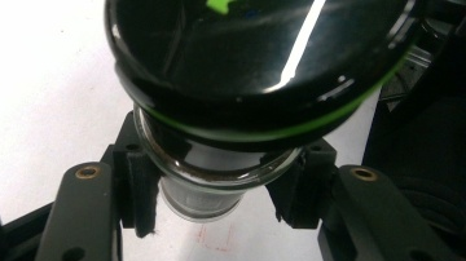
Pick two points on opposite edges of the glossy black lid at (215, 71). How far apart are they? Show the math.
Real size ≈ 5.4 cm
Edges: (118, 71), (391, 71)
Size in the image = 391 - 118 = 273 px
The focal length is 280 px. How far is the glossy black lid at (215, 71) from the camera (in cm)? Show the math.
Depth = focal length · real size / size in the image = 280 · 5.4 / 273 = 5.5 cm
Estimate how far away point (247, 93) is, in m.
0.052
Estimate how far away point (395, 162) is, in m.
0.259
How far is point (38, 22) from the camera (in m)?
0.276
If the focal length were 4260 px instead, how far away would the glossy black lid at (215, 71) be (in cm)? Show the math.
Depth = focal length · real size / size in the image = 4260 · 5.4 / 273 = 84.3 cm
